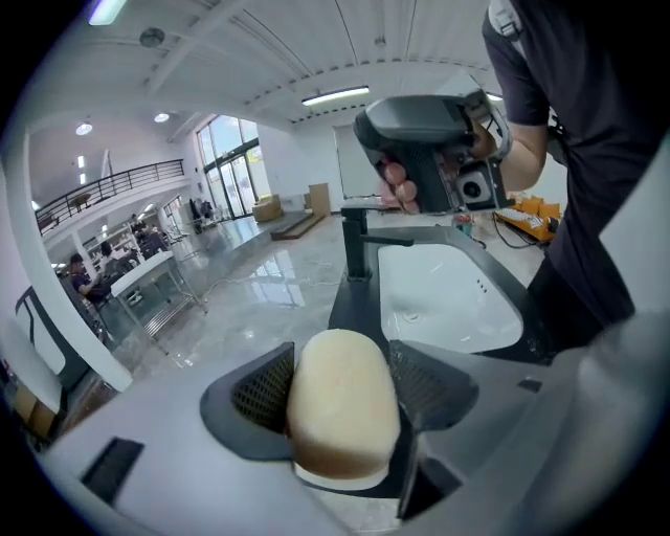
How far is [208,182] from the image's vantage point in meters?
4.891

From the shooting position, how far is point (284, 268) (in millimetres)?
2185

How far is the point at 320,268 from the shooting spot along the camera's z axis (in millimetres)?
2079

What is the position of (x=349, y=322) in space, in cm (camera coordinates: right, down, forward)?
(2.3, 10.6, 28.9)

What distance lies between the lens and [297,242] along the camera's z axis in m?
3.012

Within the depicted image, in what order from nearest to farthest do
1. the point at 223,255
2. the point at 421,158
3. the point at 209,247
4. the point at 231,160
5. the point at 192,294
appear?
the point at 421,158 < the point at 192,294 < the point at 223,255 < the point at 209,247 < the point at 231,160

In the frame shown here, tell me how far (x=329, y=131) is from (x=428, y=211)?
487.0 centimetres

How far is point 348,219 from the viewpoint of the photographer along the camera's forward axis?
0.324m

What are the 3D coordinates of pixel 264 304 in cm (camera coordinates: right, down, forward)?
(-77.3, 39.6, 156.8)

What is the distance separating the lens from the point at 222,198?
5.234 m

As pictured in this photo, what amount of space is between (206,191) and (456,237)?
26.248ft

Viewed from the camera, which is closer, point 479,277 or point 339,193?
point 479,277

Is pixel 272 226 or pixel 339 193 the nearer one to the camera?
pixel 272 226

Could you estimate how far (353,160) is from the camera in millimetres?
3840

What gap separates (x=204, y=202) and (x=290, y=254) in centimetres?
580.6

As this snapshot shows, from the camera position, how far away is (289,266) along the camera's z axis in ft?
7.269

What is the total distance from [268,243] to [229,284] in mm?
1438

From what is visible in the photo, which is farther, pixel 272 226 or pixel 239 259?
pixel 272 226

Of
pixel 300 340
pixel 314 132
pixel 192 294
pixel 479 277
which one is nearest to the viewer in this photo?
pixel 479 277

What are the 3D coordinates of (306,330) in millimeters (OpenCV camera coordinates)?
(-256, 528, 1247)

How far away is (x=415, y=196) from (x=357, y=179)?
465.4 cm

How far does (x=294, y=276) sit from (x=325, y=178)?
3.444m

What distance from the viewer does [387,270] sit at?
19.05 inches
